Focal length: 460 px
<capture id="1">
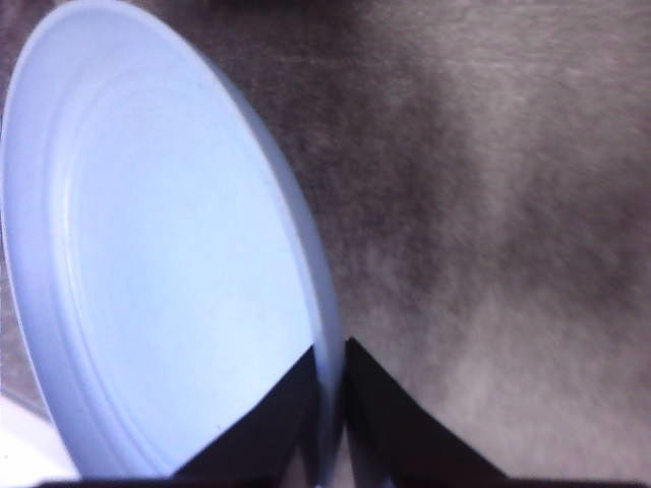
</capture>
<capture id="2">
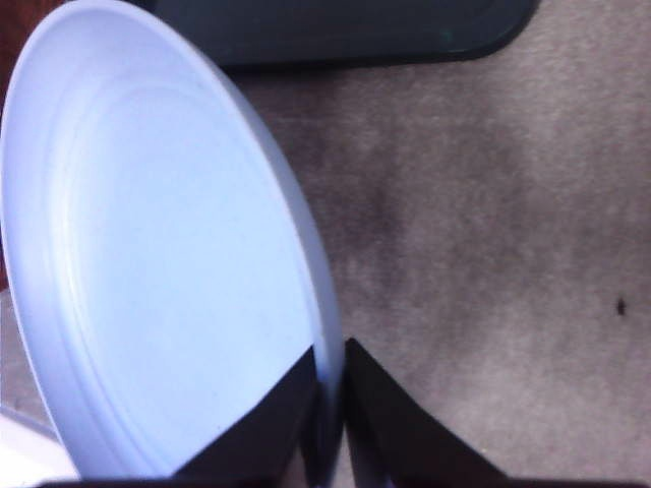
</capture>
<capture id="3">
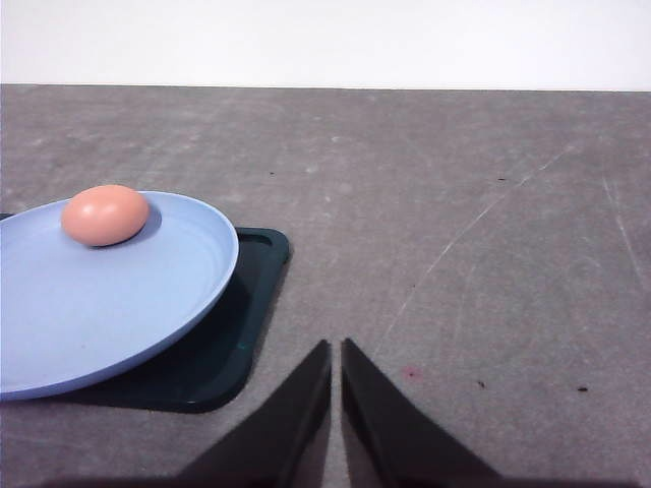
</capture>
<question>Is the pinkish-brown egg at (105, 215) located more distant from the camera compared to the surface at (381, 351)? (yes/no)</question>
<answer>Yes</answer>
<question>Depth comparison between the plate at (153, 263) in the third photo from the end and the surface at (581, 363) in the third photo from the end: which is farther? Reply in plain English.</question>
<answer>The plate at (153, 263) in the third photo from the end is further away.</answer>
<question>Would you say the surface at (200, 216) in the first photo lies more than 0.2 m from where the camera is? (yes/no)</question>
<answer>No</answer>
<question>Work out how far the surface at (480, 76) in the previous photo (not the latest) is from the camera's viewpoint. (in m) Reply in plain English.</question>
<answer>Around 0.179 m.</answer>
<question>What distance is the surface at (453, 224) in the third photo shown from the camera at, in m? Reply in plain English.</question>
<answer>I'd estimate 0.382 m.</answer>
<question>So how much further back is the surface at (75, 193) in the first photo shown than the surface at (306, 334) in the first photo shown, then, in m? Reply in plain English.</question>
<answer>0.074 m behind.</answer>
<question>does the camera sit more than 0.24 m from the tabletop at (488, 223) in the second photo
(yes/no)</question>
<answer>No</answer>
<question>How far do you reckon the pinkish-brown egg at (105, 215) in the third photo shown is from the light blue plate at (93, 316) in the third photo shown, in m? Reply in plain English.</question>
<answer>Looks like 0.076 m.</answer>
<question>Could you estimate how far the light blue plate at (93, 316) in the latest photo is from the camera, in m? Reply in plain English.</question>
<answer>0.288 m, roughly.</answer>
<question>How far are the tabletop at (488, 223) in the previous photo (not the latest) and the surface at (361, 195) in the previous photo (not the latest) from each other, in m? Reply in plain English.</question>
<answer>Just about 0.054 m.</answer>
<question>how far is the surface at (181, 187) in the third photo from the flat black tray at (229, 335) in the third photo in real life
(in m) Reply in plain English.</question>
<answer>~0.216 m</answer>
